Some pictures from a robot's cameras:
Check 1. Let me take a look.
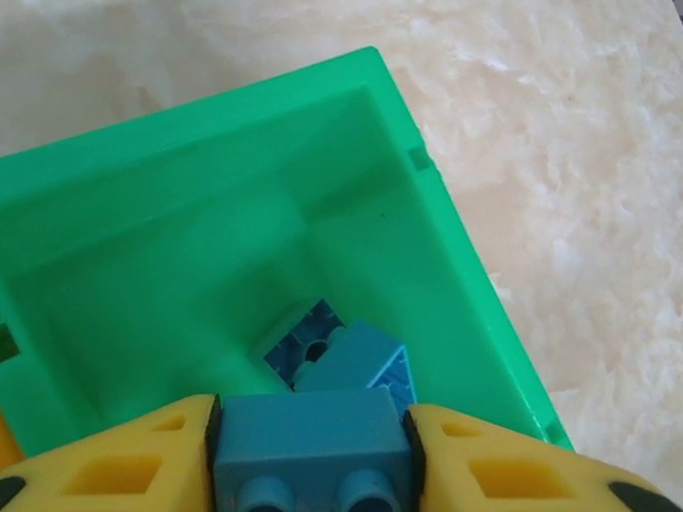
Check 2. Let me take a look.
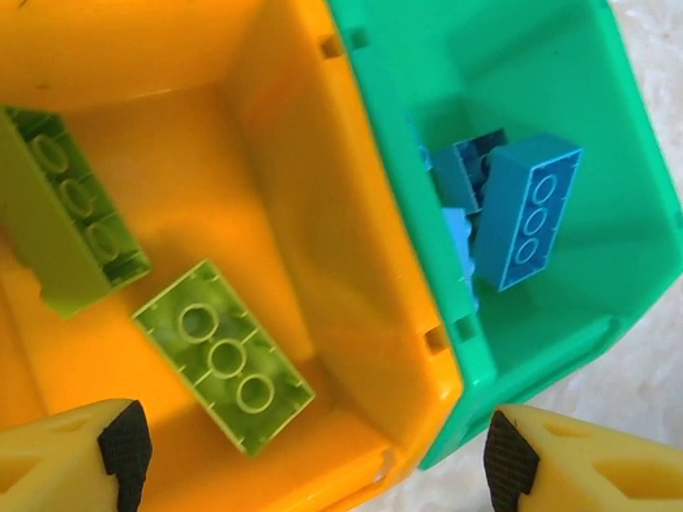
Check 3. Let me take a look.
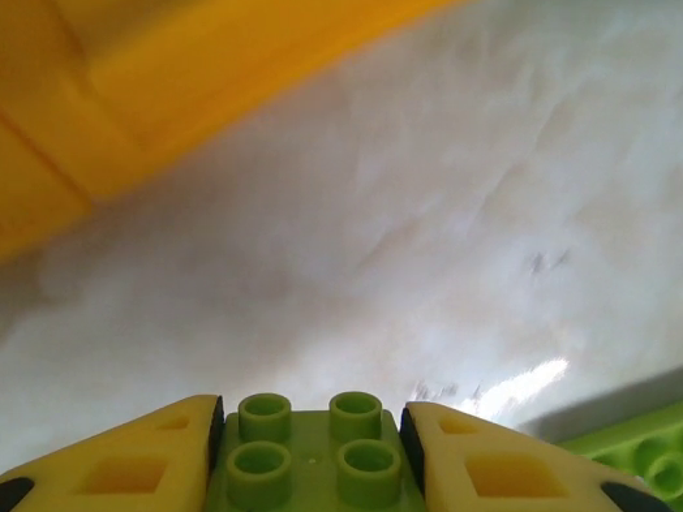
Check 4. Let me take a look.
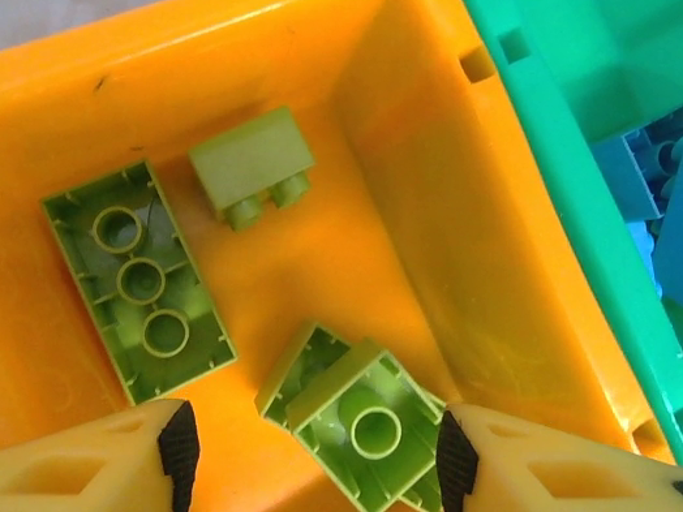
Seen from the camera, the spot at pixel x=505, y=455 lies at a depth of 72 mm.
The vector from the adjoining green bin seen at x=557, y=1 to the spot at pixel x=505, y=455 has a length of 188 mm.
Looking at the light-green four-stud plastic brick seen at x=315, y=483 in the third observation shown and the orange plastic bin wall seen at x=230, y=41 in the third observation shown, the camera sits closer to the light-green four-stud plastic brick.
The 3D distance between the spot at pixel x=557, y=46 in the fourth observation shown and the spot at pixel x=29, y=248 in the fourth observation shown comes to 197 mm.
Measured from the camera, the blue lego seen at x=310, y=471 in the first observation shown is 77 mm away.
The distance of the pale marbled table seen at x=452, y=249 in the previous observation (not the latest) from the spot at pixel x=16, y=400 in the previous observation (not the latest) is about 133 mm.
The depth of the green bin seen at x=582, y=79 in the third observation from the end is 207 mm.
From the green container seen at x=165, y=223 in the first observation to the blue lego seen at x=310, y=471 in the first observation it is 131 mm.
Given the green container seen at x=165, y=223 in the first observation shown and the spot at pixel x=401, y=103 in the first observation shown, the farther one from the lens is the green container seen at x=165, y=223 in the first observation shown.
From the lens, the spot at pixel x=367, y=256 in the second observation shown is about 152 mm away.
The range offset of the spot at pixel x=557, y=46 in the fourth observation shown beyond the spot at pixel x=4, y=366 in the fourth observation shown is 117 mm.
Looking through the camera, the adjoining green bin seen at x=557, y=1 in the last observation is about 198 mm away.
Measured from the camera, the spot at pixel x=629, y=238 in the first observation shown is 302 mm away.
